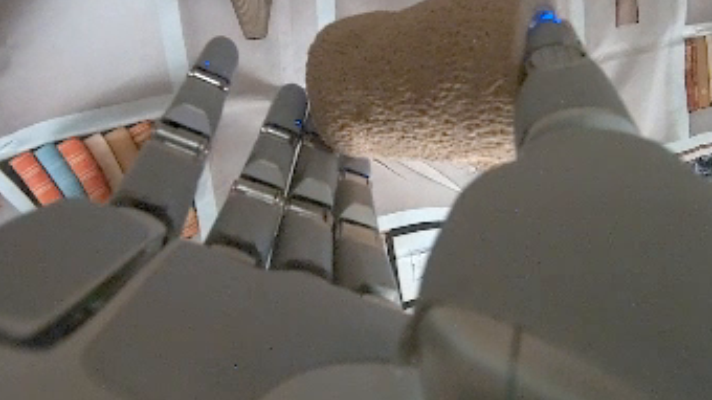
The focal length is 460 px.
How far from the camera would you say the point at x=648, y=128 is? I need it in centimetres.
69.0 centimetres
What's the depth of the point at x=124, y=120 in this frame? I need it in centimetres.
41.9 centimetres
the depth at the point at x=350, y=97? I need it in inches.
5.1 inches
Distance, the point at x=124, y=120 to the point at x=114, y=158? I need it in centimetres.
3.3 centimetres
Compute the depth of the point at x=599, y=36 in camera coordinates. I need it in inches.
24.6 inches
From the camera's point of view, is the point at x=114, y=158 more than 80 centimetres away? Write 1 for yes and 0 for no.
0
